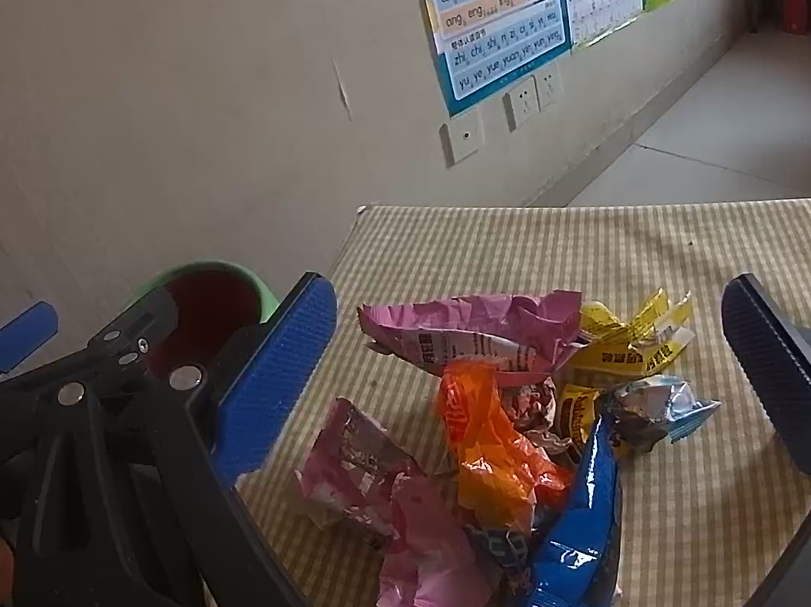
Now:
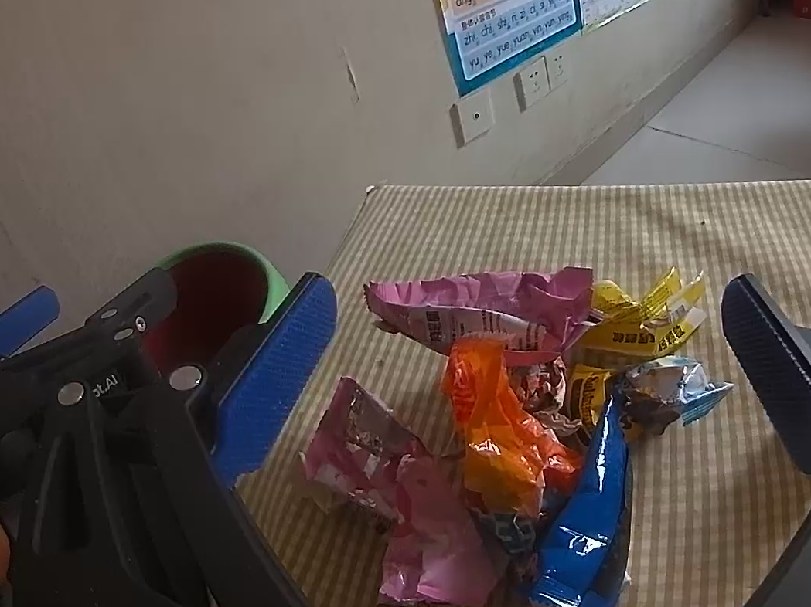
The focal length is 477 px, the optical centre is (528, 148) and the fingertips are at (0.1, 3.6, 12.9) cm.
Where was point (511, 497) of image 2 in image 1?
[503, 514]
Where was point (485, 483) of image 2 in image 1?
[478, 501]
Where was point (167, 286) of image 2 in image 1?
[167, 305]
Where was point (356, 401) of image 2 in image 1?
[351, 421]
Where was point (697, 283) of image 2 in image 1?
[685, 304]
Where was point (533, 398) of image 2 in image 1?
[523, 417]
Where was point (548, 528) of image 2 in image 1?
[540, 543]
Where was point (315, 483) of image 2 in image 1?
[311, 500]
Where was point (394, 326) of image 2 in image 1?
[387, 347]
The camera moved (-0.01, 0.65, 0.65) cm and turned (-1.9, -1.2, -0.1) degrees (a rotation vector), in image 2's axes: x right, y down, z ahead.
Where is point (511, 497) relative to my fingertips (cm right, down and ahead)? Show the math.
In image 1: (503, 514)
Lens distortion: too large to triangulate
Depth by eye ~ 17.1 cm
Right of the camera ~ -0.8 cm
Down from the camera ~ 15.6 cm
Offset = (right, down, depth) - fingertips = (-0.8, 15.6, 17.1) - (0.1, 3.6, 12.9) = (-0.9, 12.0, 4.2) cm
Between the fingers? no
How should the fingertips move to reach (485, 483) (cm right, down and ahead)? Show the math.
In image 1: (478, 501)
Lens distortion: too large to triangulate
Depth by eye ~ 17.2 cm
Right of the camera ~ -1.9 cm
Down from the camera ~ 14.8 cm
Offset = (right, down, depth) - fingertips = (-1.9, 14.8, 17.2) - (0.1, 3.6, 12.9) = (-2.0, 11.2, 4.3) cm
Between the fingers? no
